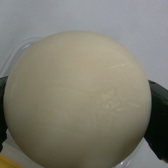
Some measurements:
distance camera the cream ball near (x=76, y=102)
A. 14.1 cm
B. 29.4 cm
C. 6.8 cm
C.
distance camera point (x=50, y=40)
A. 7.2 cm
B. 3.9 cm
A.
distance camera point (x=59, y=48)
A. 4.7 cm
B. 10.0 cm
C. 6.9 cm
C.
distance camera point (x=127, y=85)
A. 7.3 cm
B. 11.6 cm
A.
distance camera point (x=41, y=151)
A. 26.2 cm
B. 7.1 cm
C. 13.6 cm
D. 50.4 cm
B.
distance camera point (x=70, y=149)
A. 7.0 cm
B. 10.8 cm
A.
